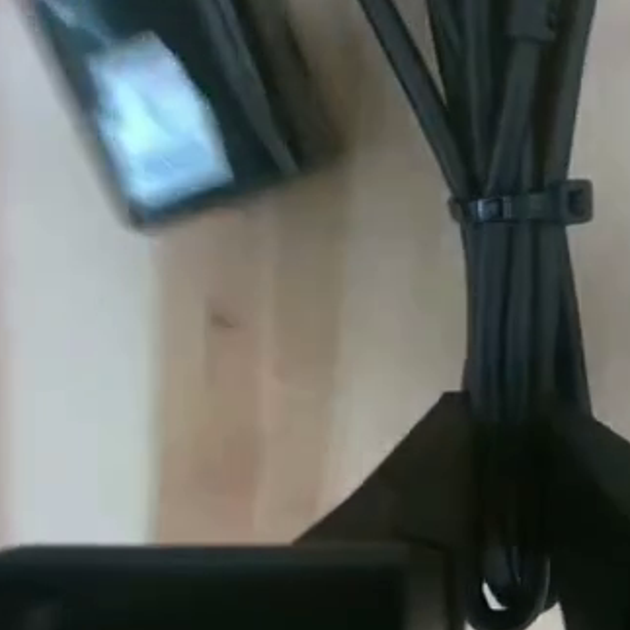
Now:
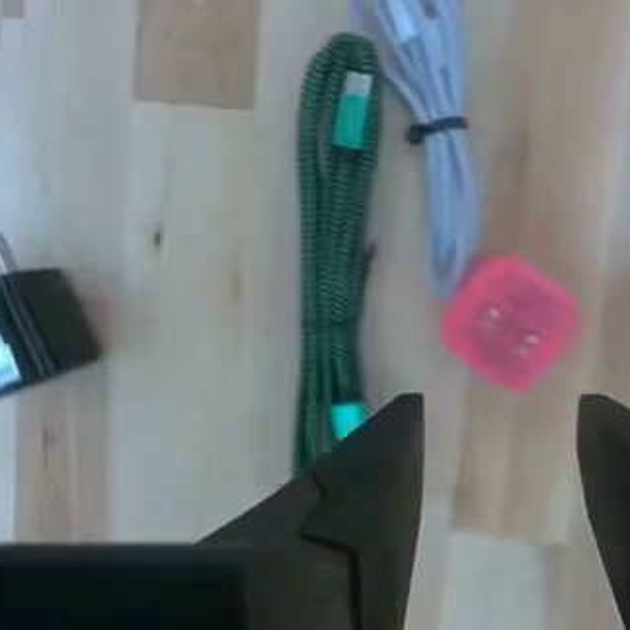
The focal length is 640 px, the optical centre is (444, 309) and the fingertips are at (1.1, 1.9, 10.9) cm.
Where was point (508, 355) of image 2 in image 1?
out of view
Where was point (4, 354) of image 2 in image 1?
[190, 119]
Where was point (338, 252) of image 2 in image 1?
out of view
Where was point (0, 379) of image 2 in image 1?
[173, 176]
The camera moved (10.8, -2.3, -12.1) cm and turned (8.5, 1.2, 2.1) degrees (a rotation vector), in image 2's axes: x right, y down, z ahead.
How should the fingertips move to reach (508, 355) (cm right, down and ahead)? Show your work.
Same point in image 1: out of view, so can't triangulate
Estimated depth ≈ 19.1 cm
Right of the camera = (x − centre x) × depth / focal length = (508 − 444) × 19.1 / 640 = 1.9 cm
Down from the camera = (y − centre y) × depth / focal length = (355 − 309) × 19.1 / 640 = 1.4 cm
From the fingertips = (right, down, depth) − fingertips = (1.9, 1.4, 19.1) − (1.1, 1.9, 10.9) = (0.8, -0.5, 8.2) cm
Between the fingers? no
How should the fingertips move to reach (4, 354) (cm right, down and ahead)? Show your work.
Same point in image 1: (190, 119)
Lens distortion: small
Corrected for the turn = (190, 119) rotated by (-8.5, -1.2, -2.1) degrees = (178, 227)
Disparity in x = 178 − 4 = 174 px
Pixels from centre = 178 − 444 = -266 px
Depth = (focal length × move right − pixels from centre × move ahead) / disparity = (640 × 10.8 − (-266) × (-12.1)) / 174 = (6912 − 3218.6) / 174 = 3693.4 / 174 = 21.2 cm
Right of the camera ≈ -14.8 cm
Down from the camera ≈ 1.5 cm
From the fingertips = (right, down, depth) − fingertips = (-14.8, 1.5, 21.2) − (1.1, 1.9, 10.9) = (-15.9, -0.4, 10.3) cm
Between the fingers? no
